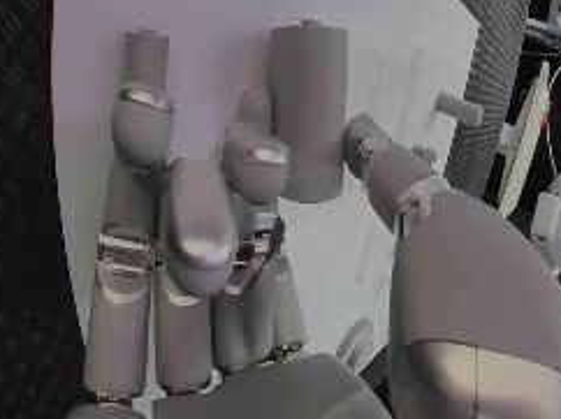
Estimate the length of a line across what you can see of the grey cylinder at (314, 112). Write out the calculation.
Real size ≈ 2.9 cm
Edge pixels: (274, 112), (344, 112)
Apparent size = 344 - 274 = 70 px
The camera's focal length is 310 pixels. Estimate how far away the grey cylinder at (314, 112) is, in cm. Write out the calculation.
Distance = focal length * real size / apparent size = 310 * 2.9 / 70 = 12.8 cm
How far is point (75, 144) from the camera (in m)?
0.09
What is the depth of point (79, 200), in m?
0.09
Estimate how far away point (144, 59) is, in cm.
8.5
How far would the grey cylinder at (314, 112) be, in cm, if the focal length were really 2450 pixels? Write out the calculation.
Distance = focal length * real size / apparent size = 2450 * 2.9 / 70 = 101.5 cm
